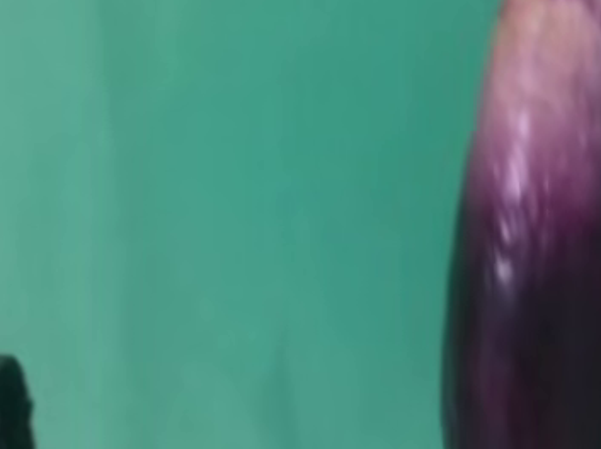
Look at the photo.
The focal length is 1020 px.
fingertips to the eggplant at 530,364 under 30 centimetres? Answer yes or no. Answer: Yes
